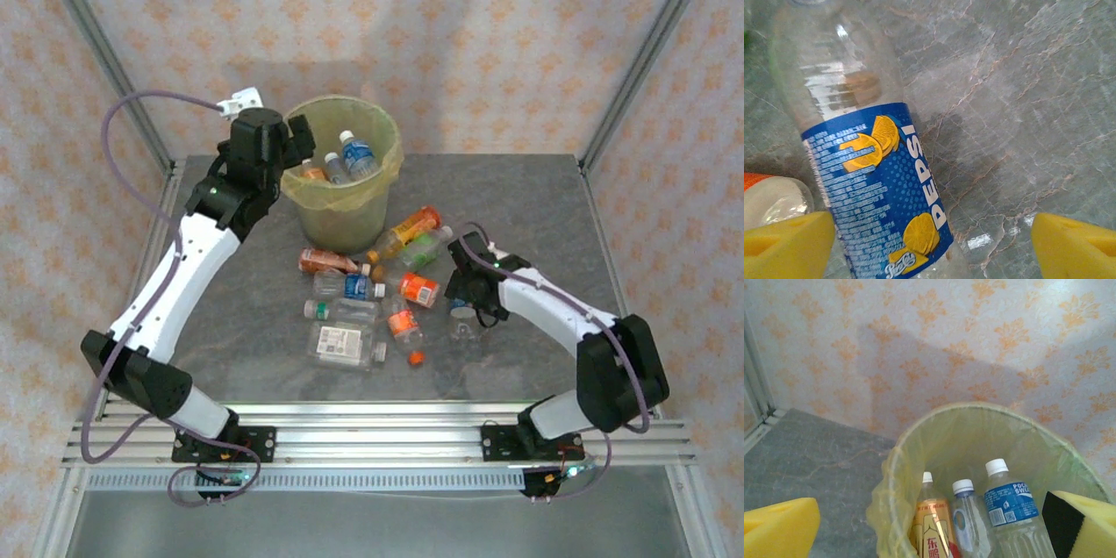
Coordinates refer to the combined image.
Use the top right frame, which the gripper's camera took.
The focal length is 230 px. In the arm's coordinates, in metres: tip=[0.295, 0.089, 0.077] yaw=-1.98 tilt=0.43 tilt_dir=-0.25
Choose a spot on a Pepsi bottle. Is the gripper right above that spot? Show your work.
Pepsi bottle: pixel (880, 192)
Spot straight below the gripper: (939, 186)
Gap right in the picture: about -0.021 m
Gap up in the picture: about 0.013 m (measured parallel to the ground, though from here the point appears below the landing spot)
Picture right, in the arm's axes = (cos(yaw), sin(yaw)) = (cos(-1.98), sin(-1.98)) = (-0.398, -0.917)
Picture up, in the arm's axes = (-sin(yaw), cos(yaw)) = (0.917, -0.398)
Move = gap right * picture right + gap up * picture up = -0.021 * (-0.398, -0.917) + 0.013 * (0.917, -0.398) = (0.020, 0.014) m
Goal = tip + move = (0.295, 0.089) + (0.020, 0.014) = (0.315, 0.103) m
Distance to move = sqrt(0.020^2 + 0.014^2) = 0.024 m
Lined up (within 0.02 m)? 0.024 >= 0.02, so no
